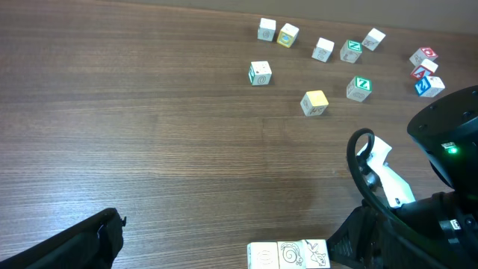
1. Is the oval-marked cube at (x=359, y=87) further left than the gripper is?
No.
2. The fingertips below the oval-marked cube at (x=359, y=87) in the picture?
Yes.
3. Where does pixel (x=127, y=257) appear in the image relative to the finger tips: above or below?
Below.
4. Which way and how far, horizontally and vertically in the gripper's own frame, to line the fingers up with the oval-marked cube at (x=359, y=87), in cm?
21.0 centimetres to the right; 3.8 centimetres down.
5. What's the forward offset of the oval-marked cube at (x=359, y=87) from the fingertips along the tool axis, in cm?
34.7 centimetres.
